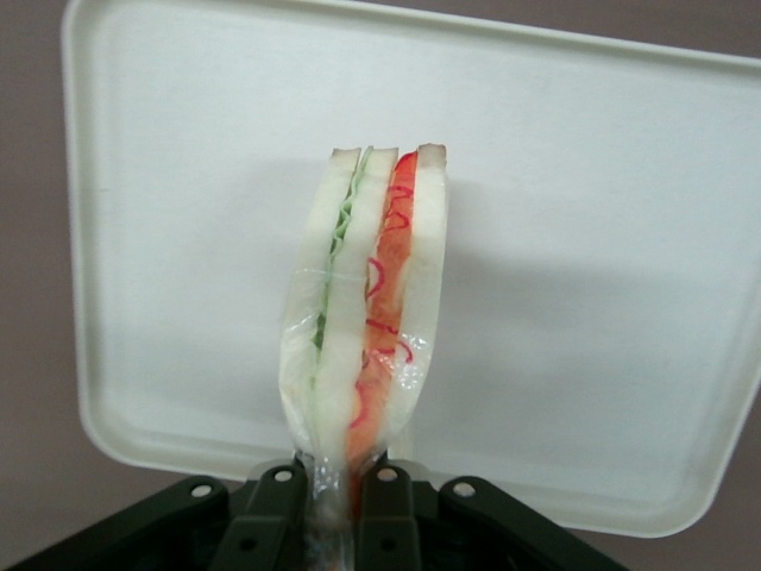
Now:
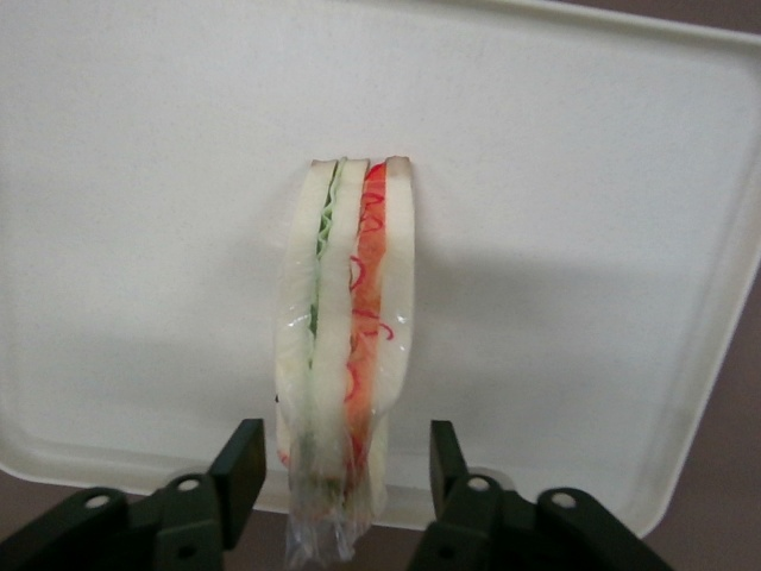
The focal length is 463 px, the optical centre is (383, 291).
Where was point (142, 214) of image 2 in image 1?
[238, 228]
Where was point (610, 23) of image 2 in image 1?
[665, 55]
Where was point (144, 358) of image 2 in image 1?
[234, 356]
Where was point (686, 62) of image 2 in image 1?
[736, 88]
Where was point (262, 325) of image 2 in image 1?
hidden
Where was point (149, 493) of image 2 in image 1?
[234, 478]
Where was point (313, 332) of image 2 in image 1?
moved
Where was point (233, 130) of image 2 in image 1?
[322, 153]
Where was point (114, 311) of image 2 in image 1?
[210, 314]
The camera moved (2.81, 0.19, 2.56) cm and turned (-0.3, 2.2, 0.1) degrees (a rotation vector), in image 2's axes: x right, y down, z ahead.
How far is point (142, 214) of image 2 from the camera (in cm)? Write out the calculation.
Match in image 1: (238, 228)
Lens distortion: small
With the camera's turn undone = (238, 228) rotated by (0.3, -2.2, -0.1) degrees = (218, 225)
Shift in x = 218 − 142 = 76 px
Pixels from centre = 218 − 383 = -165 px
Depth = (focal length × move right − pixels from centre × move ahead) ÷ shift = (463 × 2.81 − (-165) × 2.56) ÷ 76 = (1301.03 − (-422.4)) ÷ 76 = 1723.43 ÷ 76 = 22.7 cm
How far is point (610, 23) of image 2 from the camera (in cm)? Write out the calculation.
Match in image 1: (665, 55)
Lens distortion: small
With the camera's turn undone = (665, 55) rotated by (0.3, -2.2, -0.1) degrees = (641, 57)
Shift in y = 57 − 23 = 34 px
Pixels from centre = 57 − 291 = -234 px
Depth = (focal length × move down − pixels from centre × move ahead) ÷ shift = (463 × 0.19 − (-234) × 2.56) ÷ 34 = (87.97 − (-599.04)) ÷ 34 = 687.01 ÷ 34 = 20.2 cm
